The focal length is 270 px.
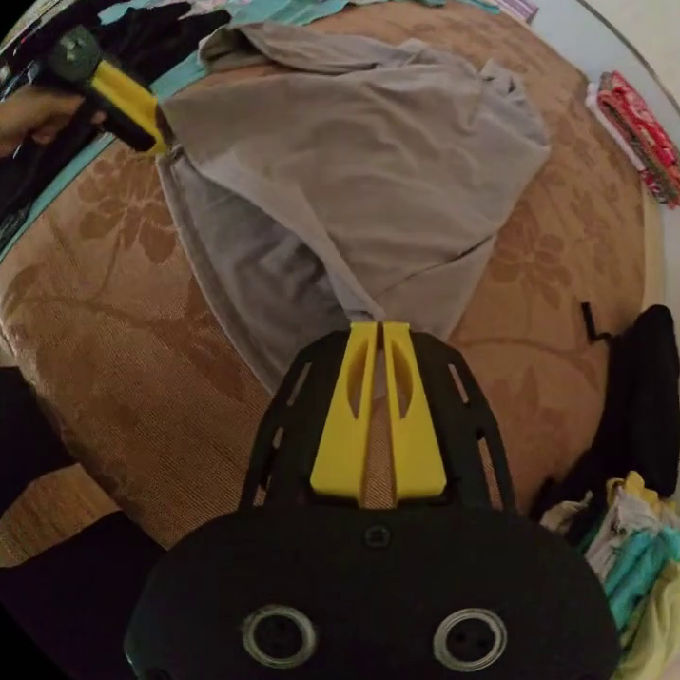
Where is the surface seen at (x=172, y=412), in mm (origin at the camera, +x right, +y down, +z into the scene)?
(-175, 75, 247)

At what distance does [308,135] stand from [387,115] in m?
0.13

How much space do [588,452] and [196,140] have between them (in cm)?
76.5

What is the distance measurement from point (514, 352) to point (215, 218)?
0.42m

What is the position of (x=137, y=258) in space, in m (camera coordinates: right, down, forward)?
(-0.233, -0.087, 0.249)

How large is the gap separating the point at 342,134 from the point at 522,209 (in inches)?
12.43

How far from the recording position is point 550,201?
36.4 centimetres

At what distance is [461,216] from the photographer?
31.1 centimetres

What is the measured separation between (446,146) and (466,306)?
0.25 meters

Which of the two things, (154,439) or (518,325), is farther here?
(518,325)

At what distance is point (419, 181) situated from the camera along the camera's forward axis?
1.002 ft

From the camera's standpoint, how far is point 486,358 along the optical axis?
0.31 metres

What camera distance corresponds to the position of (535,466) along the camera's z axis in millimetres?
305

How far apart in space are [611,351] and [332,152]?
609 mm

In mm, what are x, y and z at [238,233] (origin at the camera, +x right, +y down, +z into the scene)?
(-113, -113, 268)

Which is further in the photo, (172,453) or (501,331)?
(501,331)

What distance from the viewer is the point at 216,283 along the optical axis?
0.26 m

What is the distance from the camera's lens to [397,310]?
290 millimetres

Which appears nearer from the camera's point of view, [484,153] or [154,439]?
[154,439]

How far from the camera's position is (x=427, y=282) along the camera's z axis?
0.975ft

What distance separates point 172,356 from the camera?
0.824 feet
